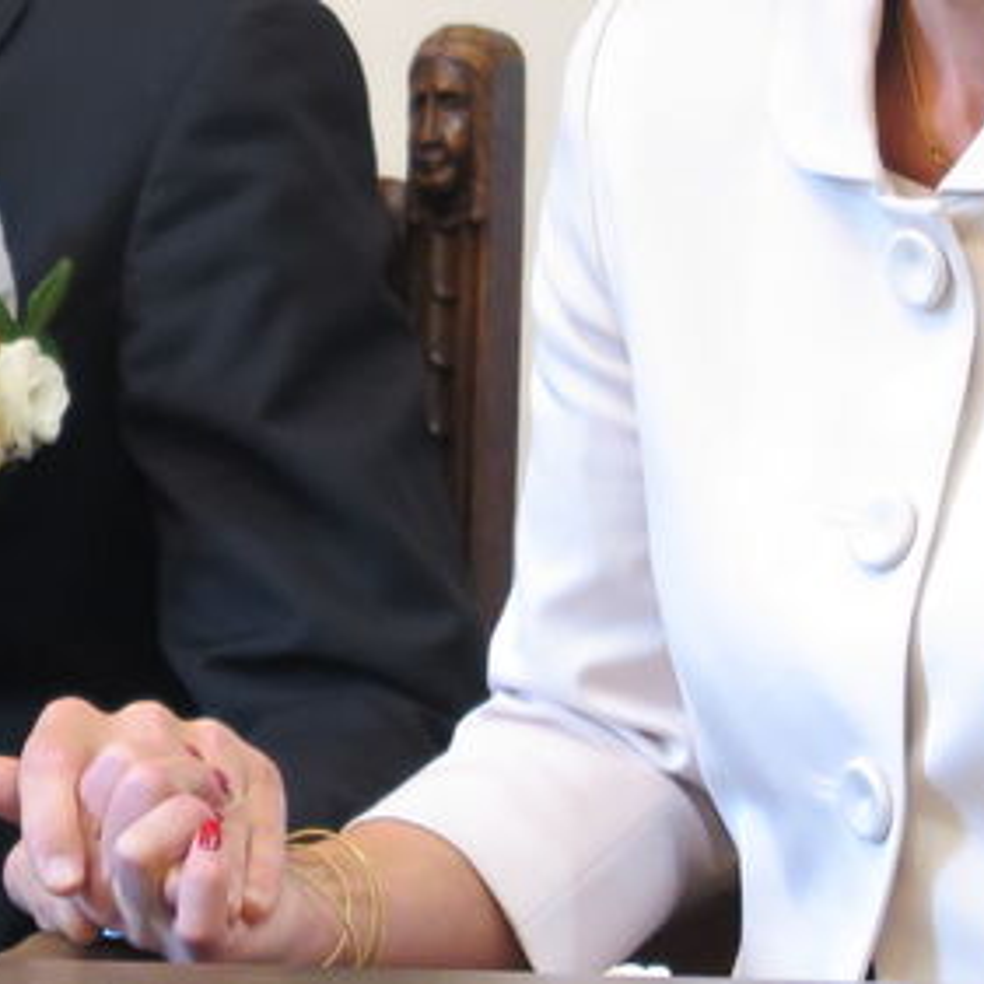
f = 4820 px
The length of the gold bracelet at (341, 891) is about 5 cm.
